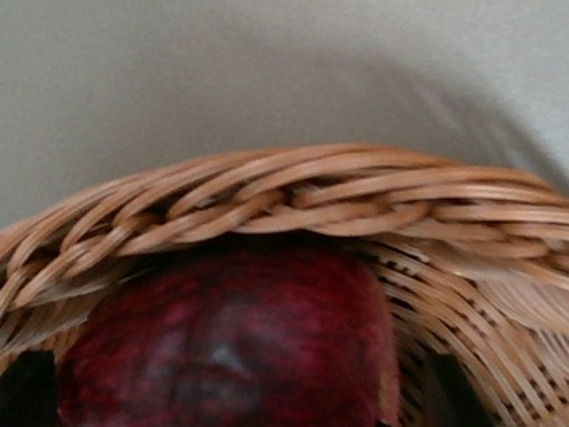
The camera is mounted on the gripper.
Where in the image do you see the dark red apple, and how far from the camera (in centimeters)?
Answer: <226, 397>, 12.8 centimetres
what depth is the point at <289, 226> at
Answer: Approx. 12.3 centimetres.
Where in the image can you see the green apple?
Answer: The camera can't see the green apple from here.
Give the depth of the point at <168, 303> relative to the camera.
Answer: Approx. 13.9 centimetres.
